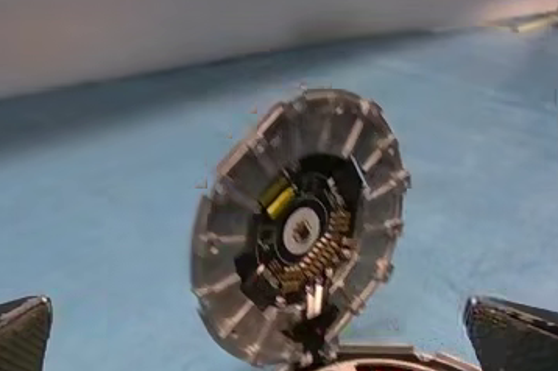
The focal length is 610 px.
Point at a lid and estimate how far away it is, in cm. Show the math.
Location: (298, 215)
Edges: (210, 333), (385, 122)
Apparent size = sqrt((385 - 210)^2 + (333 - 122)^2) = 274 px
True size ≈ 9.1 cm
Distance = focal length * true size / apparent size = 610 * 9.1 / 274 = 20.3 cm
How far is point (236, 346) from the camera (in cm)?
19.9
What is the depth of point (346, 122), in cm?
19.6
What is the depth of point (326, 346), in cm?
22.3
